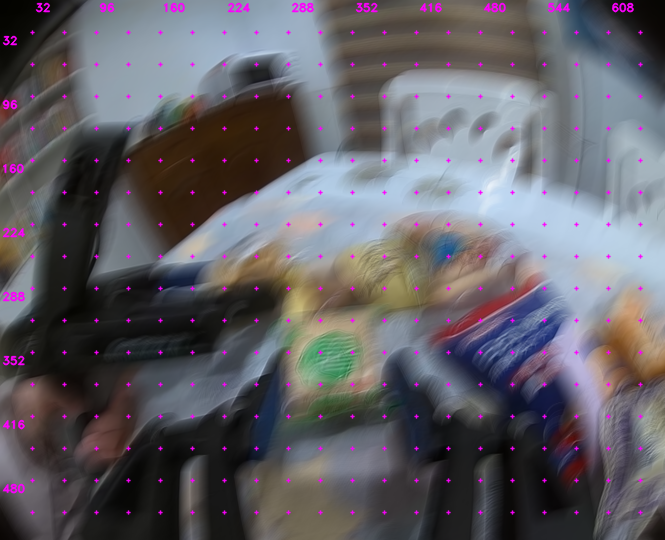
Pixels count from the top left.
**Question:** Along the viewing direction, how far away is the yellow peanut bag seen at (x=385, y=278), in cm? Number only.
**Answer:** 14.8

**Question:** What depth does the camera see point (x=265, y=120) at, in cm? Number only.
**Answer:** 114.1

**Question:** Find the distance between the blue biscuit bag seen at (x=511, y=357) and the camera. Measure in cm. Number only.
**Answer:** 9.6

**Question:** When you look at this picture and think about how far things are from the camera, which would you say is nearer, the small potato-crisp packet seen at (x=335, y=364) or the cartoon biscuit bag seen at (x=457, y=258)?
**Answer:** small potato-crisp packet

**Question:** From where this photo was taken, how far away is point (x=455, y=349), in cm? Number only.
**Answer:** 11.8

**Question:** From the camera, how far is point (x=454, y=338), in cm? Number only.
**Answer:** 12.5

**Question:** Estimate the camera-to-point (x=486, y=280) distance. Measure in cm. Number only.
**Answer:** 12.5

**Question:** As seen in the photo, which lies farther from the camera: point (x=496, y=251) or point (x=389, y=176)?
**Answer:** point (x=389, y=176)

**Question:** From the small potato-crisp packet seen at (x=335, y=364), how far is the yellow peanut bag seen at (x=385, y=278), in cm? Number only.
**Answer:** 6.4

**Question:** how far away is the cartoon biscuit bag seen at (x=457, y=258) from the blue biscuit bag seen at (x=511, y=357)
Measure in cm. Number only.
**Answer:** 6.4

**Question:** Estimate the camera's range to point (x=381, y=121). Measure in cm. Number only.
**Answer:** 132.8

